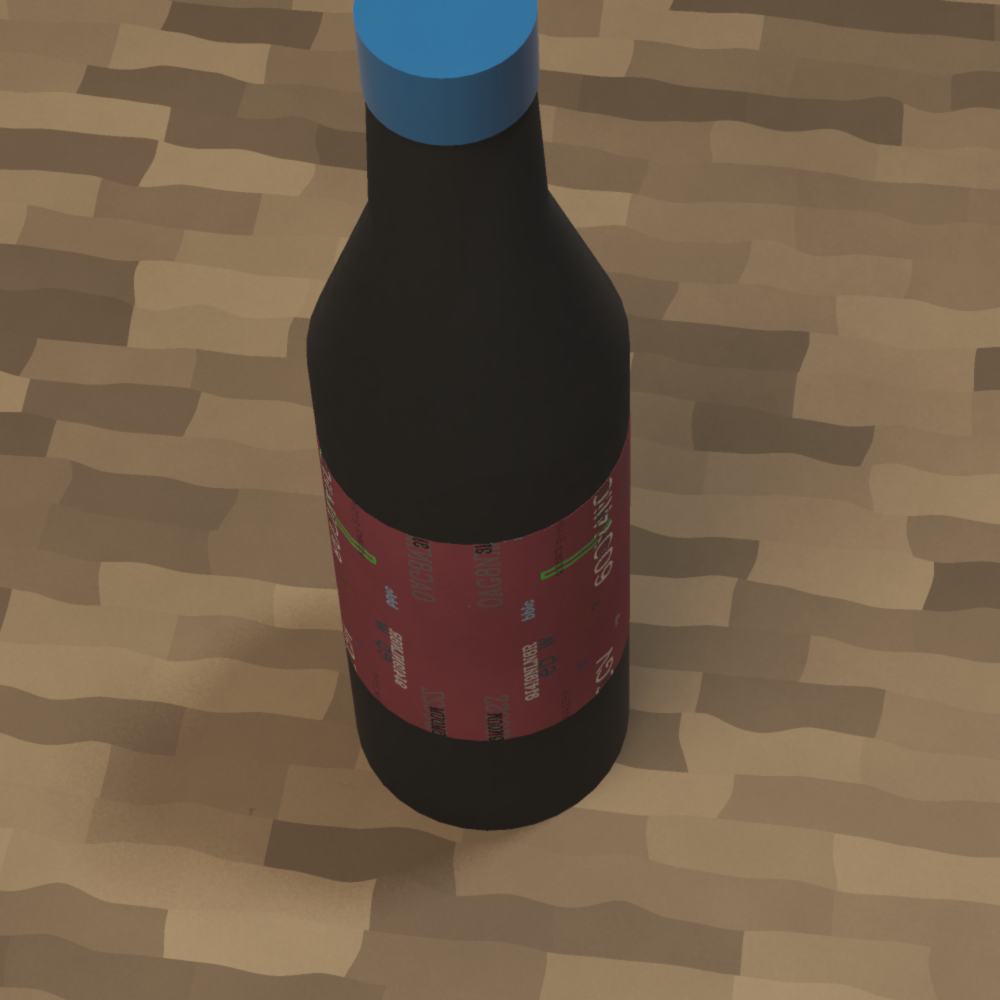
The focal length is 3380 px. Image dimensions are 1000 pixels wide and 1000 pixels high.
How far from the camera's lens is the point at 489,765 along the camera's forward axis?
0.701 metres

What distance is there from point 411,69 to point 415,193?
3.1 centimetres

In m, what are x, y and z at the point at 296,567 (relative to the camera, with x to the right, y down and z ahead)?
(-0.046, 0.015, 0.764)

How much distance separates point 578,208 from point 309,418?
0.087 metres

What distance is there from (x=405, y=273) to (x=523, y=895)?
18.1cm

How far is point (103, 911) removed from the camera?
718mm

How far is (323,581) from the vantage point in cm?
76.1

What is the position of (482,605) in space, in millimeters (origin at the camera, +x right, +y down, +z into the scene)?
(-3, 20, 648)

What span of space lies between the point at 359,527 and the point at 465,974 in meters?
0.117

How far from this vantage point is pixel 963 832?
722 millimetres

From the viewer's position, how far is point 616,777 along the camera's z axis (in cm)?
73.2

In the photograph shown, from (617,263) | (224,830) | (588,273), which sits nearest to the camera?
(588,273)

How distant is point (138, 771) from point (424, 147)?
0.736 feet

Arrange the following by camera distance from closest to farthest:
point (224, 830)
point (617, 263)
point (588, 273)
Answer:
point (588, 273) < point (224, 830) < point (617, 263)

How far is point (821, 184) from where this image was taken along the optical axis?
818 millimetres

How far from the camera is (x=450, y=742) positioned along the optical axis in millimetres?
695

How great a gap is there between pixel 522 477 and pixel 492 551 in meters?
0.023

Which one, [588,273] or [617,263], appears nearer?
[588,273]

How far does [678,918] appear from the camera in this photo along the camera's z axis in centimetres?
71.3

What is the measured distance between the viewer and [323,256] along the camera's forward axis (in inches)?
31.94

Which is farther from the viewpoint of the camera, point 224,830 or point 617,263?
point 617,263

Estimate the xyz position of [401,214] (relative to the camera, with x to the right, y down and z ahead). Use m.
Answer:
(-0.017, -0.048, 0.574)
